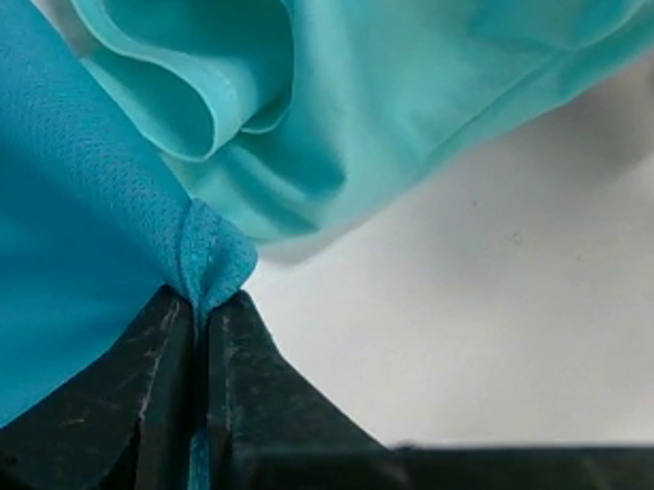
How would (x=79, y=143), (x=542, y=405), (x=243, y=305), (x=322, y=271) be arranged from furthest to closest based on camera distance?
(x=542, y=405) > (x=322, y=271) > (x=79, y=143) > (x=243, y=305)

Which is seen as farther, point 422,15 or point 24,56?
point 422,15

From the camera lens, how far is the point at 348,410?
0.987 feet

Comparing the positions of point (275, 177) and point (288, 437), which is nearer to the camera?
point (288, 437)

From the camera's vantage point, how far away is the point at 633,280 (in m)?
0.39

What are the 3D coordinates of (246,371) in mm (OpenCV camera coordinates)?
(-10, 15, 101)

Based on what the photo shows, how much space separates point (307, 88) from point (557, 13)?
111 mm

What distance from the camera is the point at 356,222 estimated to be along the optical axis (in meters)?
0.32

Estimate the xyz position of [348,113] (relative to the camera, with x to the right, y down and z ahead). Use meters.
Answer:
(0.006, -0.043, 0.272)

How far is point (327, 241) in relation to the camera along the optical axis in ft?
1.03

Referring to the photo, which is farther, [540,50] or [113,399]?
[540,50]

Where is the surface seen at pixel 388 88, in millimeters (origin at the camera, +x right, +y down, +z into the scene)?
(23, -60, 320)

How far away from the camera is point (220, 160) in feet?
0.95

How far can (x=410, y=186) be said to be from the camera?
335 mm

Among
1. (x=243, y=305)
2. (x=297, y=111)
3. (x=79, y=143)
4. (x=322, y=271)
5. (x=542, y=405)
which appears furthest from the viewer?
(x=542, y=405)

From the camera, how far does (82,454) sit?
0.246 ft

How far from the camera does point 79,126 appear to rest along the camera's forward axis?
0.15 m

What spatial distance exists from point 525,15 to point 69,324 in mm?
231

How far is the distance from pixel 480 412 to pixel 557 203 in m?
0.10

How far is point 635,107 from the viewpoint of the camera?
417 millimetres

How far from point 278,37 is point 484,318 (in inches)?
5.57

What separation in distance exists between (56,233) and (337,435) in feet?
0.33
